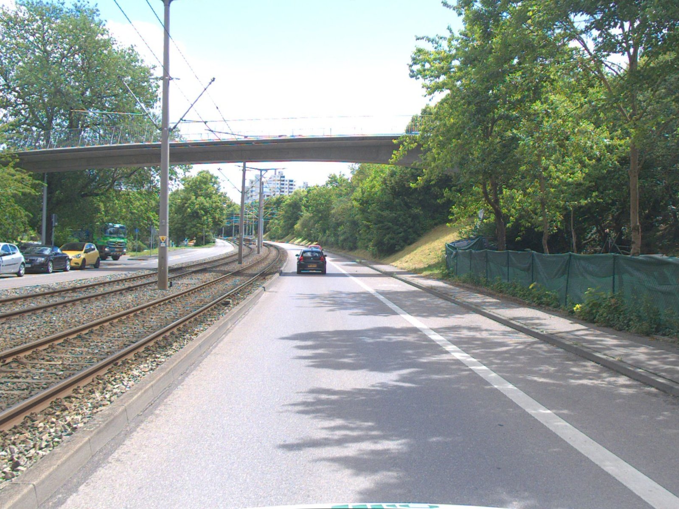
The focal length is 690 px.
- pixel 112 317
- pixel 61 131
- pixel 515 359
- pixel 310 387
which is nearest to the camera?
pixel 310 387

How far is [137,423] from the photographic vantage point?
6176mm

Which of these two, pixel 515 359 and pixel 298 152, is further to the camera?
pixel 298 152

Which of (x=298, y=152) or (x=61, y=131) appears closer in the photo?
(x=298, y=152)

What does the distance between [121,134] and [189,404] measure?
44517mm

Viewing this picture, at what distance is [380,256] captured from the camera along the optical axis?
63.1 m

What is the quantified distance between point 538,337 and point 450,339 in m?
1.76

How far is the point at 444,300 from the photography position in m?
22.1

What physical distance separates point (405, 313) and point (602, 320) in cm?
527

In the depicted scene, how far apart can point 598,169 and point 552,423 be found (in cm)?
2299

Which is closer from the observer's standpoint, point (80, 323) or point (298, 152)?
point (80, 323)

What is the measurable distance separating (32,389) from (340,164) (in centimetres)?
3537

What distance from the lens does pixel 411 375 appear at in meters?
8.79

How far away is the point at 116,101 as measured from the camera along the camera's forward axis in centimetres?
5052

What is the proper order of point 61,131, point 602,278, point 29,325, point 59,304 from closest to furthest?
point 29,325 → point 602,278 → point 59,304 → point 61,131

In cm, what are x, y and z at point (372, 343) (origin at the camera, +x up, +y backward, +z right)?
(-147, -1182, 57)

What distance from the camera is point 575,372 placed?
9101 mm

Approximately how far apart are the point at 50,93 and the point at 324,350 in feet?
131

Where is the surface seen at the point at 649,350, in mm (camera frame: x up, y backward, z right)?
(-1388, -10334, 4702)

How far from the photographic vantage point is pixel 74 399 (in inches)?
293

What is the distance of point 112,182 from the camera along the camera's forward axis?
53388mm

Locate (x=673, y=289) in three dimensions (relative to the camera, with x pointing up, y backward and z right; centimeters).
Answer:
(-58, -1173, 576)

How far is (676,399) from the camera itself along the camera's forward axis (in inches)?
293
